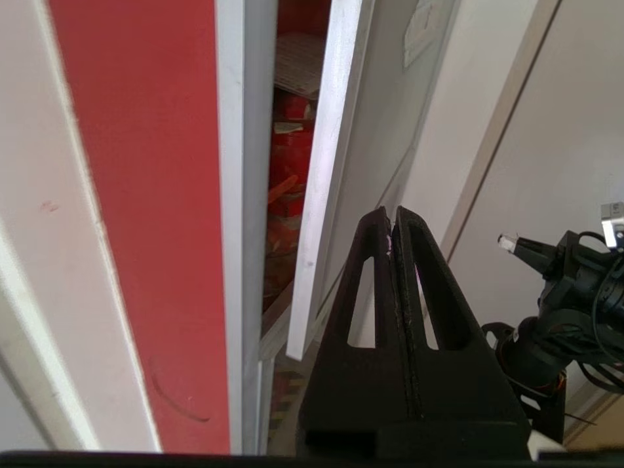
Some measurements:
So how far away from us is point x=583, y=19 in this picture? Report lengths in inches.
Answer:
I'd estimate 29.8 in.
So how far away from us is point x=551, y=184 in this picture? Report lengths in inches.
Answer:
I'd estimate 36.5 in.
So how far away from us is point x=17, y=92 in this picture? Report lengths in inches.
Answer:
I'd estimate 14.2 in.
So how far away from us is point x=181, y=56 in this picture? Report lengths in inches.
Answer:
I'd estimate 12.1 in.
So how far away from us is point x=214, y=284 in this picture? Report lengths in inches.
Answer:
I'd estimate 17.1 in.
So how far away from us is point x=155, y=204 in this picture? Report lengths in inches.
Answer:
I'd estimate 16.2 in.
